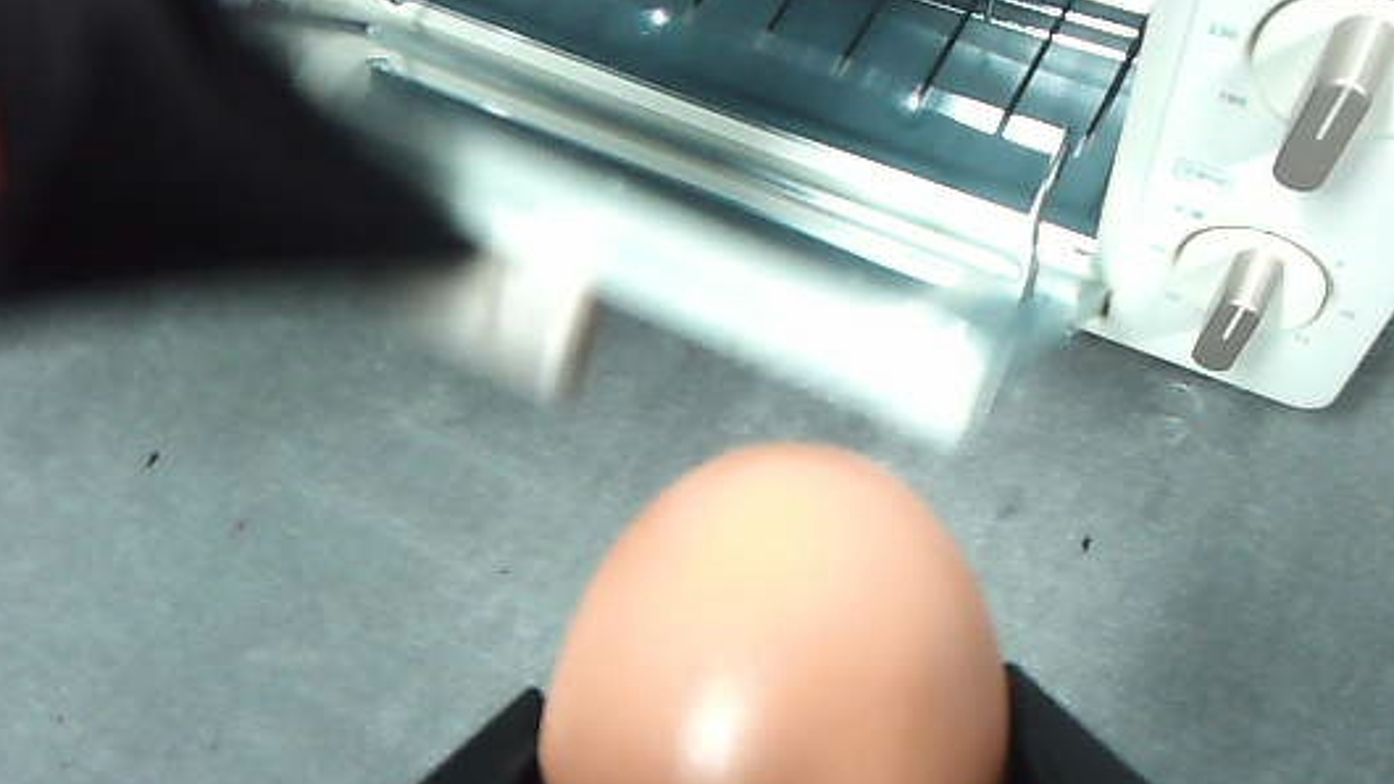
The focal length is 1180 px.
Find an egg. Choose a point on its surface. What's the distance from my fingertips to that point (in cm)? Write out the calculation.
Where the fingertips would meet: pixel (774, 715), depth ≈ 12.3 cm
Egg: pixel (777, 722), depth ≈ 8.7 cm
Ahead = object depth - fingertip depth = 8.7 - 12.3 = -3.6 cm
Right of the fingertips ≈ 0.0 cm
Down from the fingertips ≈ -0.8 cm
Total distance = √(ahead² + right² + down²) = √((-3.6)² + 0.0² + (-0.8)²) = 3.7 cm
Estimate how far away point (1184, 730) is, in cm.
32.6
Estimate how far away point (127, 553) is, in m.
0.381
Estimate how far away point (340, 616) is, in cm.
36.5
